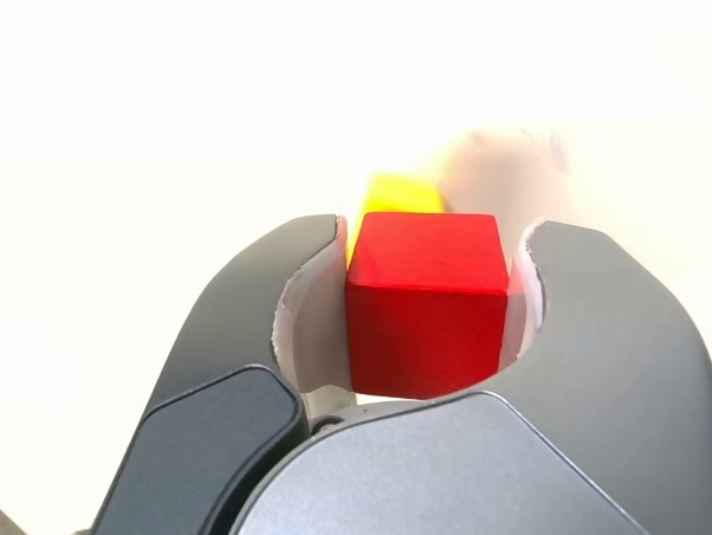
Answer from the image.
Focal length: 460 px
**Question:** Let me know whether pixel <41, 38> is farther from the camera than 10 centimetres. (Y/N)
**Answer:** Y

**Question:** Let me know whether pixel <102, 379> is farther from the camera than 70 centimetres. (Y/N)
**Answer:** N

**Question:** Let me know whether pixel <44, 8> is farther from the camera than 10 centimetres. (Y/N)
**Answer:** Y

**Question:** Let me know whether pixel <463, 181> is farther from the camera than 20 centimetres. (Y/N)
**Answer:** Y

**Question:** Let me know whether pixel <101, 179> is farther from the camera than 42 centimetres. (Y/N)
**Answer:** N

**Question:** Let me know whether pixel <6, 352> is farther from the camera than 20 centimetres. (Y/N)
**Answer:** Y

